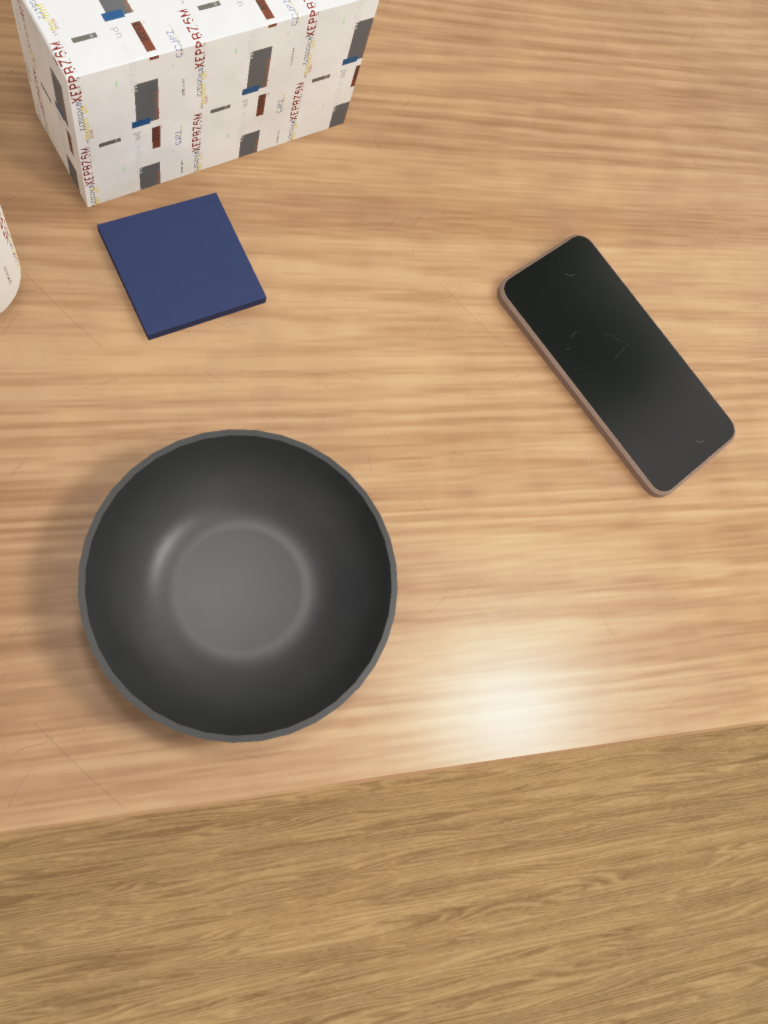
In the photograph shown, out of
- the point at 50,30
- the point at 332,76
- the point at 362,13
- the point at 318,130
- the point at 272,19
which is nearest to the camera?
the point at 50,30

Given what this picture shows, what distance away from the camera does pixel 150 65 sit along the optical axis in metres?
0.36

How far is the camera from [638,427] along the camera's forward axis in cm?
47.6

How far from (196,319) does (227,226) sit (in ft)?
0.19

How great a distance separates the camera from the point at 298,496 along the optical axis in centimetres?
41.0

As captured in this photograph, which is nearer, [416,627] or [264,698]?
[264,698]

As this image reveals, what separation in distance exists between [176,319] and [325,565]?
0.15m

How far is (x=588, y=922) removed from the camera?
3.484ft

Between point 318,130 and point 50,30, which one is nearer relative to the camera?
point 50,30

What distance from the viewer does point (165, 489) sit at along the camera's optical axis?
39.0 centimetres

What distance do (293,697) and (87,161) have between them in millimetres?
280

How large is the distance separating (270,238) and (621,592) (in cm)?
28.0

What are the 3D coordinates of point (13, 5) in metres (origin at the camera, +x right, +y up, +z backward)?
(-0.169, 0.230, -0.370)

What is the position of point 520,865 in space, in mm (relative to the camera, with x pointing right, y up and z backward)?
(178, -460, -1058)

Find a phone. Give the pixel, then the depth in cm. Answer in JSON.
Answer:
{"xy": [617, 364], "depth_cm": 48.3}

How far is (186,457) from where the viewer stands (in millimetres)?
387

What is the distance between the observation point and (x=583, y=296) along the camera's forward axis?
19.25 inches

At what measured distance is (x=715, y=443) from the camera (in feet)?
1.60
